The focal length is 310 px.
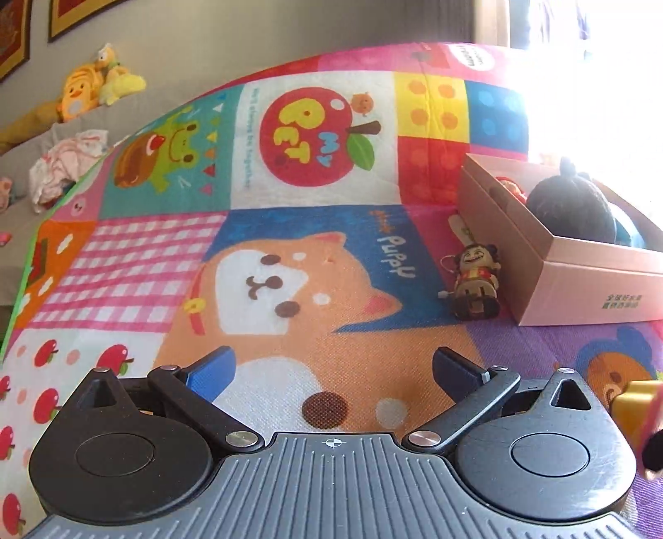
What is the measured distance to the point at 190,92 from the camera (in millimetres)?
838

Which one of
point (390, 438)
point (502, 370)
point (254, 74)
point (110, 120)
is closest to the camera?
point (390, 438)

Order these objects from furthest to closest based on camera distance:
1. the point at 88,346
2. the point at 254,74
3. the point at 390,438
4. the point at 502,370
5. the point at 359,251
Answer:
the point at 254,74 > the point at 359,251 > the point at 88,346 > the point at 502,370 > the point at 390,438

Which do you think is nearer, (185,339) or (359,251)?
(185,339)

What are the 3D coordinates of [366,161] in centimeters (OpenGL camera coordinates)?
(4.0, 13.3, -35.1)

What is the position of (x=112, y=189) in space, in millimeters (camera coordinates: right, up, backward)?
(-300, 115, -334)

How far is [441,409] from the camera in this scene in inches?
5.51

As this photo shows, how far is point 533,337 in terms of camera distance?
172mm

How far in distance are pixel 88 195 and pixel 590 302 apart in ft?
1.893

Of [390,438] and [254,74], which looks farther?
[254,74]

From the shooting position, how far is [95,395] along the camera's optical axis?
69 millimetres

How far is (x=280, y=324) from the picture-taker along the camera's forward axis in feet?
0.637

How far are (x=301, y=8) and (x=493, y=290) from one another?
1.228 meters

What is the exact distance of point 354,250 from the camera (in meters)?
0.264

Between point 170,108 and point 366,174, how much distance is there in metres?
0.887

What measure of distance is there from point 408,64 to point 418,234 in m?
0.253

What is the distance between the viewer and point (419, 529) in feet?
0.118

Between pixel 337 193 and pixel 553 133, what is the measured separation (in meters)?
0.344

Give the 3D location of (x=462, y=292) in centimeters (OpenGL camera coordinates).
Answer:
(8.4, -1.2, -18.8)

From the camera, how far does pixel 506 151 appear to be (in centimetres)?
34.9

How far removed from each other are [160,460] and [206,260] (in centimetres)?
22.9

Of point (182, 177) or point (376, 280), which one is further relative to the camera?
point (182, 177)

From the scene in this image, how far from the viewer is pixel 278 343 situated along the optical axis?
180 mm
